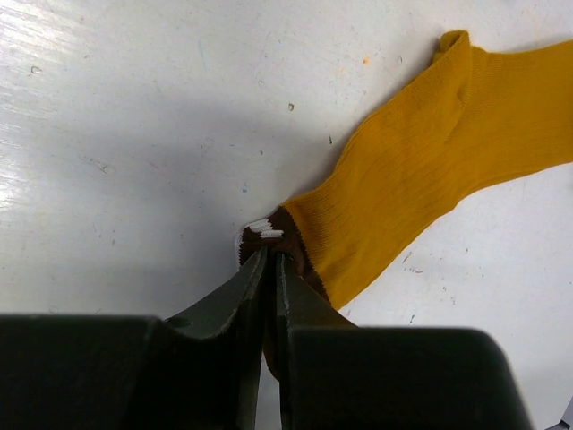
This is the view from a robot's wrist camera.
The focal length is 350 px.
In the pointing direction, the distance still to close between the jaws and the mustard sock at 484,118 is 9.8 centimeters.
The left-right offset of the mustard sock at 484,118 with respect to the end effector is 12.4 centimeters right.
